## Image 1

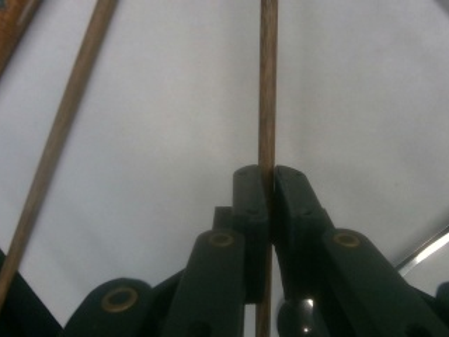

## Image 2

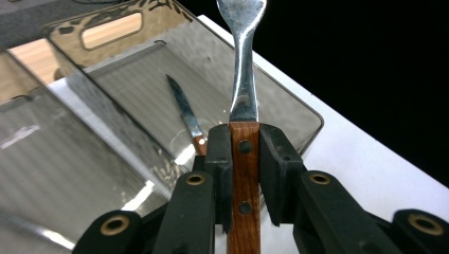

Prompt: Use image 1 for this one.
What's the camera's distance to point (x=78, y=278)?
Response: Around 14 centimeters.

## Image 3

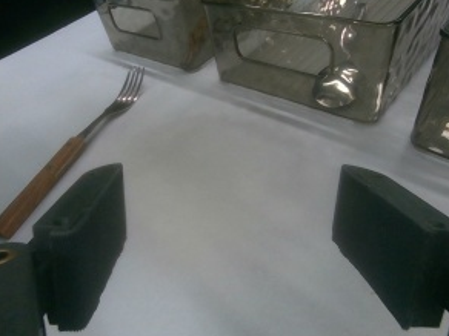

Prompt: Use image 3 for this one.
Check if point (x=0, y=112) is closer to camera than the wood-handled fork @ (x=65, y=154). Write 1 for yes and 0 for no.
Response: 0

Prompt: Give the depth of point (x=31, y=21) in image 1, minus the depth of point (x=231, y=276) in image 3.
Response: -4 centimeters.

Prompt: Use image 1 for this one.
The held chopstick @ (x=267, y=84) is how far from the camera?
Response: Around 11 centimeters.

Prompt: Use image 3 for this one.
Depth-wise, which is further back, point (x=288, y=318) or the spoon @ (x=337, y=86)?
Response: The spoon @ (x=337, y=86).

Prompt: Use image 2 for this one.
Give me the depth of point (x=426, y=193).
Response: Around 33 centimeters.

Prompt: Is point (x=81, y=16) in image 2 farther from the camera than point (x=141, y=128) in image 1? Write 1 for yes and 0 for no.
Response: 1

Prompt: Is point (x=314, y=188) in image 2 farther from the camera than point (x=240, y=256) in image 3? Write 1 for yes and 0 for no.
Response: 0

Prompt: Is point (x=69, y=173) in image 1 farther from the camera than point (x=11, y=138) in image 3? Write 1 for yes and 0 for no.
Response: 0

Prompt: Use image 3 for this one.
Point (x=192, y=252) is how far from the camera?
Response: Around 20 centimeters.

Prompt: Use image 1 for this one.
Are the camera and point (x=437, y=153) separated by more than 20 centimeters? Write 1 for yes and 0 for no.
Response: 0

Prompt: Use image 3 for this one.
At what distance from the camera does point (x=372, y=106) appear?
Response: Around 24 centimeters.

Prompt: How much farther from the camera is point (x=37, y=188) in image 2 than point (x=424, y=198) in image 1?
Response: 8 centimeters.

